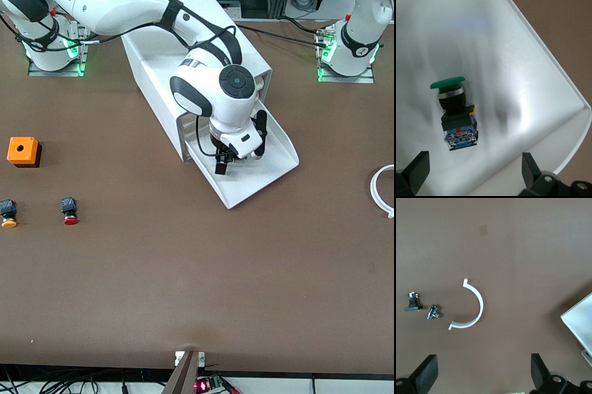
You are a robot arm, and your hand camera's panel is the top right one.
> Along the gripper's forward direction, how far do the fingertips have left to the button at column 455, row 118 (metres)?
0.011
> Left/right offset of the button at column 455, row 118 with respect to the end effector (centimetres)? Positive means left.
2.4
